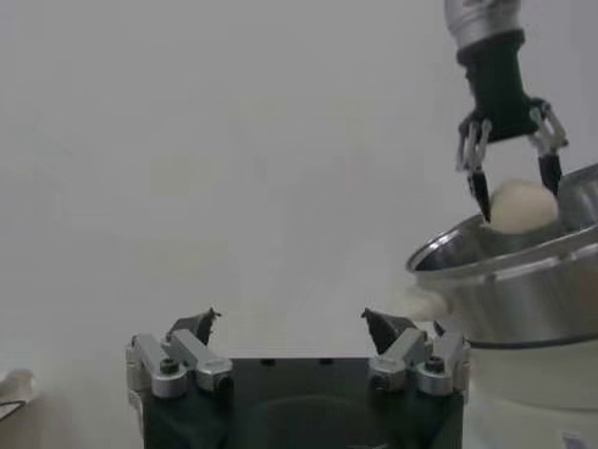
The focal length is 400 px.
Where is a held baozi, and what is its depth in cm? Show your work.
Position in the image: (522, 205)
Endpoints: (522, 179), (522, 233)
Apparent span = 233 − 179 = 54 px
True span ≈ 5.7 cm
Distance = focal length × true span ÷ apparent span = 400 × 5.7 ÷ 54 = 42.2 cm
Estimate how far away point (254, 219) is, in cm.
69.3
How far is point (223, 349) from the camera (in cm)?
70.4
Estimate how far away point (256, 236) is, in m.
0.694
